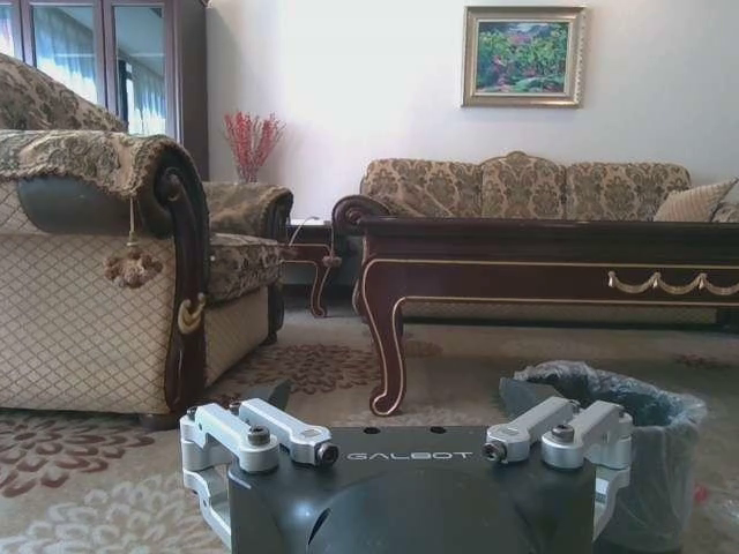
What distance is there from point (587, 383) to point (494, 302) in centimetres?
42.0

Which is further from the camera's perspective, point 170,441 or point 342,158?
point 342,158

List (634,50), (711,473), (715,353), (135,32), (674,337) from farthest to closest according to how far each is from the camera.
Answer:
(634,50), (135,32), (674,337), (715,353), (711,473)

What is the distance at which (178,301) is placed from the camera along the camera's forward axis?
104.5cm

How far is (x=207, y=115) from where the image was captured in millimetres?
3180

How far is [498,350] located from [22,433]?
1559 millimetres

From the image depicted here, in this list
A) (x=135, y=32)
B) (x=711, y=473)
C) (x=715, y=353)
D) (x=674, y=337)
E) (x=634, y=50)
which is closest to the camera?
(x=711, y=473)

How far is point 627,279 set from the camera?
110.8 cm

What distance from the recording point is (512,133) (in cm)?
311.0

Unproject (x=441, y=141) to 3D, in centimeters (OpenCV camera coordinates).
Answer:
(48.1, -98.8, 314.0)

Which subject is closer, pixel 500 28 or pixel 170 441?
pixel 170 441

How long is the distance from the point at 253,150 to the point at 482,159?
61.68 inches

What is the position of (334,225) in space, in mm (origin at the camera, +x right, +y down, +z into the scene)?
(-194, -302, 2351)

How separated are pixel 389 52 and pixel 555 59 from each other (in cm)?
111.9

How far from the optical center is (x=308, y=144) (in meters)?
3.188

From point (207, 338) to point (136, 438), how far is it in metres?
0.289

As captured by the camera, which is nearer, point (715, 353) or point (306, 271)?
point (715, 353)

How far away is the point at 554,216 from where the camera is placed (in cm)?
284.2

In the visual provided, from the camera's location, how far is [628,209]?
9.102ft

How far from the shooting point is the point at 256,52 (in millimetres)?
3140

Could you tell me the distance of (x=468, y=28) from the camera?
9.981 feet

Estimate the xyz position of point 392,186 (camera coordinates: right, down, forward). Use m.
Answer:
(0.126, -0.615, 2.860)

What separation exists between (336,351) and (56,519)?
1.133 meters
